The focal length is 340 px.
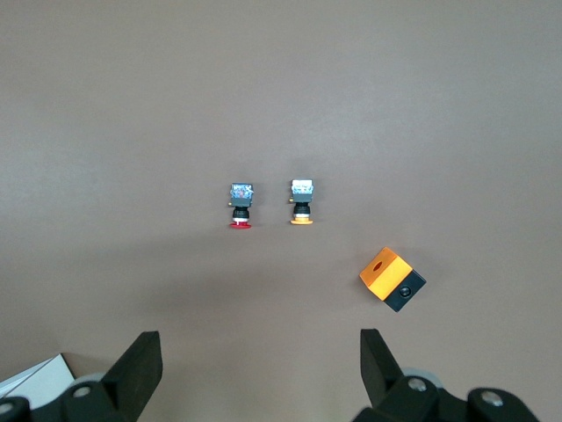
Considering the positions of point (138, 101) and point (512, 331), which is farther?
point (512, 331)

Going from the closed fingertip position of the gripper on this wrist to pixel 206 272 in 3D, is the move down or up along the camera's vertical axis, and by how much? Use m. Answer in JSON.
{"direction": "down", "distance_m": 0.050}

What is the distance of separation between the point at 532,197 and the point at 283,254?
1.494 ft

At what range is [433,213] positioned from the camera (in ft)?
1.985

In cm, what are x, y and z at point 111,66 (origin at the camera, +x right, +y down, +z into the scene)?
(-29.8, -25.3, 58.4)

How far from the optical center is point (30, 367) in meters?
0.653

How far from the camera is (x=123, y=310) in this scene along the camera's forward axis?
638mm

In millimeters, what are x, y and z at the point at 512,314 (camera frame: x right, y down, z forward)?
(426, 189, 625)

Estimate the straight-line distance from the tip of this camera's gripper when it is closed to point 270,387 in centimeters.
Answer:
56.2

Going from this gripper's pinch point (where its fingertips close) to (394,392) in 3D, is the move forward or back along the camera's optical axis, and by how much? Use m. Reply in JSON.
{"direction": "back", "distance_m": 0.059}

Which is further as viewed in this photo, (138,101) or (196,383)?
(196,383)

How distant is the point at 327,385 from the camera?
2.131ft

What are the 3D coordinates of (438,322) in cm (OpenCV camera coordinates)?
(29.0, 20.5, 63.0)

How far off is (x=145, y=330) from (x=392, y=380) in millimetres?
628

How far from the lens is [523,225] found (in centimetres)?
60.4

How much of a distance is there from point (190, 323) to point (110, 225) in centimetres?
23.5

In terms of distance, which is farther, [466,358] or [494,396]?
[466,358]

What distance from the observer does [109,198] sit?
0.613 meters

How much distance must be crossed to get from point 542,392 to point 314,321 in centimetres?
45.6

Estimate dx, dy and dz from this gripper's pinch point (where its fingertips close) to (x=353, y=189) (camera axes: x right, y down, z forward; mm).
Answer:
(135, -100, 439)

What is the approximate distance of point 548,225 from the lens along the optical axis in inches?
23.74

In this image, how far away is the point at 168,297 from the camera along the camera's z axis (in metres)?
0.633

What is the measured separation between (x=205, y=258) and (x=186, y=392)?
0.893 ft

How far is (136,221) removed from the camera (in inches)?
24.29

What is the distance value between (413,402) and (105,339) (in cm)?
69.1

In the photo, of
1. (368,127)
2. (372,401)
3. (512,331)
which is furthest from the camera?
(512,331)

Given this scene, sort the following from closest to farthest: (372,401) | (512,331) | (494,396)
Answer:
1. (494,396)
2. (372,401)
3. (512,331)
